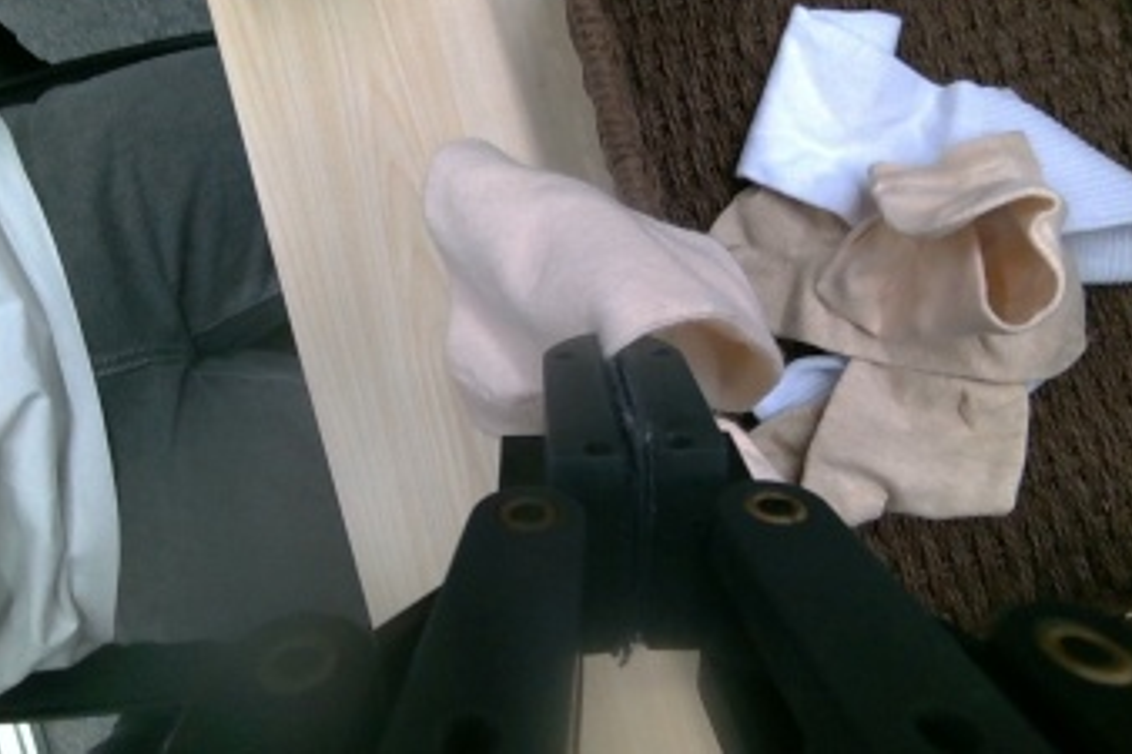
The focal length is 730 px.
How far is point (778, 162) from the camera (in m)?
0.316
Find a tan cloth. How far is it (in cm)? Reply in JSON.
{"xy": [939, 293], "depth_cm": 27.5}
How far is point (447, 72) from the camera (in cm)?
35.1
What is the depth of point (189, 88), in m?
0.448
